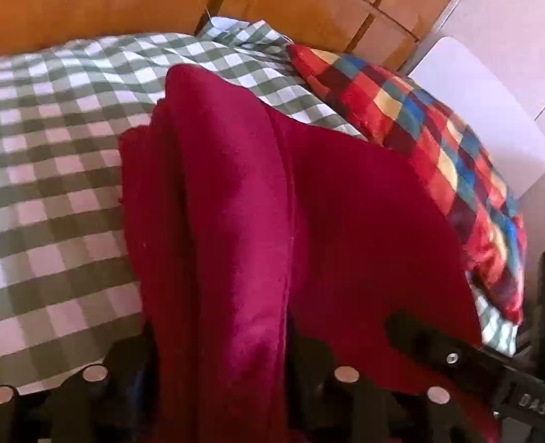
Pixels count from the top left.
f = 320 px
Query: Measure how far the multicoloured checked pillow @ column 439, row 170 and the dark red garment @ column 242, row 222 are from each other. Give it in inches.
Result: About 12.6in.
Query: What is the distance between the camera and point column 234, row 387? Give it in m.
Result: Around 0.077m.
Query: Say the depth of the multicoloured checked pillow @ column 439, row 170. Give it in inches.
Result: Looks like 13.1in.
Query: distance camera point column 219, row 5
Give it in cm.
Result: Somewhere near 36.3cm.
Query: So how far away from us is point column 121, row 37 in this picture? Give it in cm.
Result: Close to 25.9cm.
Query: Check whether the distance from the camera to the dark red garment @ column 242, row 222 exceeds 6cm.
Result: yes
